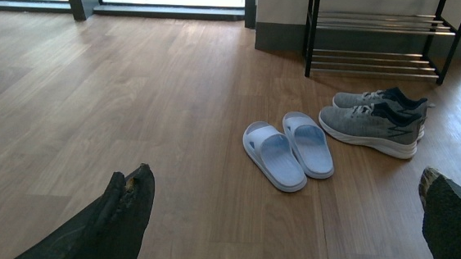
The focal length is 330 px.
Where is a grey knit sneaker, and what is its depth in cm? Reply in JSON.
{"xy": [373, 126], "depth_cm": 83.8}
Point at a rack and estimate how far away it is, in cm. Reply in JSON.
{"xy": [417, 65], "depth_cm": 128.3}
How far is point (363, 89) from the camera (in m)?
1.111
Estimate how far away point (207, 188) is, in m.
0.740
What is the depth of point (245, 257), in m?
0.606
